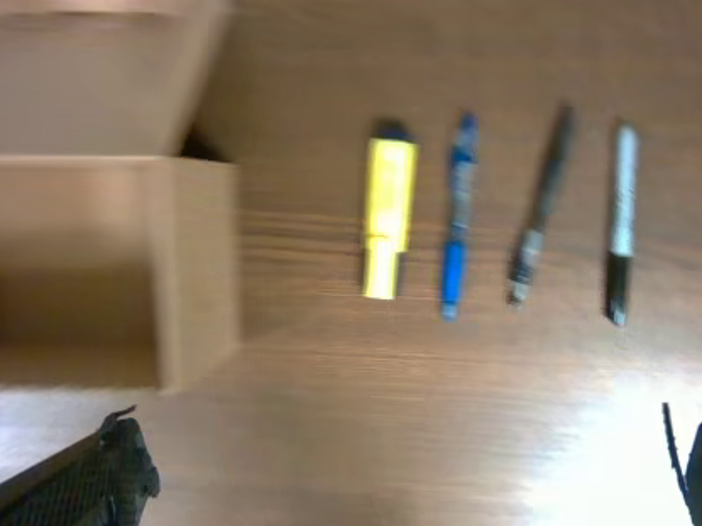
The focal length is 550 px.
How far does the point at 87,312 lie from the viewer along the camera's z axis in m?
0.44

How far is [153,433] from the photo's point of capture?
1.466 ft

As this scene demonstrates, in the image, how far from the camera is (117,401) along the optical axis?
44.9cm

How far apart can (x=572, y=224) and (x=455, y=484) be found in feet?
0.70

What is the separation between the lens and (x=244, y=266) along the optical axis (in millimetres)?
414

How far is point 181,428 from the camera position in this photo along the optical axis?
442mm

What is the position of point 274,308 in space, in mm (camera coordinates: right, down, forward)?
(-54, 33, 415)

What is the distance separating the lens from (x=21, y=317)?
1.464ft

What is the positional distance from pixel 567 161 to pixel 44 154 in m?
0.32

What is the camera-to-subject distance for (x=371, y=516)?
42.9 cm

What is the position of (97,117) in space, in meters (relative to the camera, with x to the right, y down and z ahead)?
(-0.143, -0.083, 0.329)

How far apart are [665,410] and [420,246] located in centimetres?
21.6

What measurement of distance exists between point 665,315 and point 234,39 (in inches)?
14.24

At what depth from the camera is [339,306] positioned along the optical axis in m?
0.41

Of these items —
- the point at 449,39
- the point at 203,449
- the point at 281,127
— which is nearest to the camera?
the point at 449,39

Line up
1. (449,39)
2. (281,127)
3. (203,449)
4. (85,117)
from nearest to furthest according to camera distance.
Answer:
(85,117)
(449,39)
(281,127)
(203,449)

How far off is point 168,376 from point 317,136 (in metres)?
0.18

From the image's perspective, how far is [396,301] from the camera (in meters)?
0.40

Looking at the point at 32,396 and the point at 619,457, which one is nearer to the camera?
the point at 619,457

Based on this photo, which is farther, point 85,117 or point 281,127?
point 281,127

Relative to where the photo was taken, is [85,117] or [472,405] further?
[472,405]

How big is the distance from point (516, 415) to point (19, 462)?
39.0 cm

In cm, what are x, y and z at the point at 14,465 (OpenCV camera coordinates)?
(-26.3, 16.0, 47.0)
